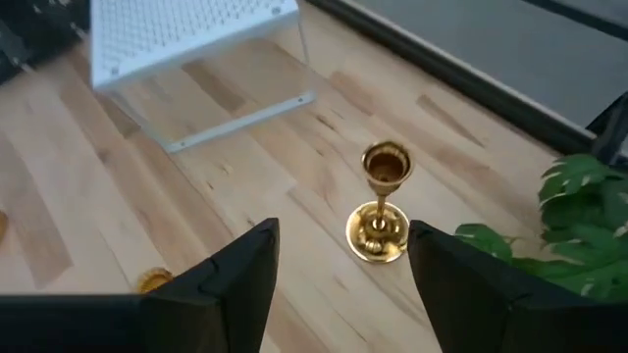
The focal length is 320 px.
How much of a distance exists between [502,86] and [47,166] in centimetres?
62.6

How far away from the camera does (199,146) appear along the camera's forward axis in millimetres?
431

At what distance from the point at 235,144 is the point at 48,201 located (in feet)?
0.875

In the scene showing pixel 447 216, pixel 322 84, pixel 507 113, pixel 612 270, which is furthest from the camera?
pixel 322 84

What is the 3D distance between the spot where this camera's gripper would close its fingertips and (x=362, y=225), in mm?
247

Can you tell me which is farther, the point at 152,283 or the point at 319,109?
the point at 319,109

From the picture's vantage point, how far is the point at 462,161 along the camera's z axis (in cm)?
37.0

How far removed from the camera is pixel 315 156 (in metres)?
0.398

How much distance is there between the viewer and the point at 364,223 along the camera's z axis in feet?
1.152

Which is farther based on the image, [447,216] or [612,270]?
[447,216]

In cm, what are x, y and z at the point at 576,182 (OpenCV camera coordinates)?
(21.5, 0.4, 25.7)

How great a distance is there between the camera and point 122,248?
381mm

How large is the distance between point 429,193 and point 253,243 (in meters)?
0.312

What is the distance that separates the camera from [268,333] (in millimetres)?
321

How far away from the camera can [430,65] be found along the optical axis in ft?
1.364

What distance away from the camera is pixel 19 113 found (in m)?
0.512

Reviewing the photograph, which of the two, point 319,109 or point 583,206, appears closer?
point 583,206

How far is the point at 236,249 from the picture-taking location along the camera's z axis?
0.261 feet

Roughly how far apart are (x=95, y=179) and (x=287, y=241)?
0.942 ft

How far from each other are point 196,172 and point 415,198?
0.275m

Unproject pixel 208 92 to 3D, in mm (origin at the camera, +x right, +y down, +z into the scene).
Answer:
(-157, -128, 472)

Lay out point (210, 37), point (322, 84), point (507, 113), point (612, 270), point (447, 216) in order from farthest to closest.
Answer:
point (322, 84) → point (507, 113) → point (447, 216) → point (210, 37) → point (612, 270)

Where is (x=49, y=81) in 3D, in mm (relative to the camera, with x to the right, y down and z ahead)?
(-450, -164, 535)

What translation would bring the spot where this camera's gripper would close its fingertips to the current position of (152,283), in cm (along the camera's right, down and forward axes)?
(-14.6, 7.0, 15.6)

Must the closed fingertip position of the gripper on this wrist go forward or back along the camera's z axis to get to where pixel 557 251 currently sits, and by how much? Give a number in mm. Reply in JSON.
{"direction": "forward", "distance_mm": 117}

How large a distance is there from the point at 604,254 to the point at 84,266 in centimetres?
50.4

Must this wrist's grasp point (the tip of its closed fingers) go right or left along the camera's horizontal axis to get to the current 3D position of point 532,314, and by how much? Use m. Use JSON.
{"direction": "right", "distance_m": 0.026}
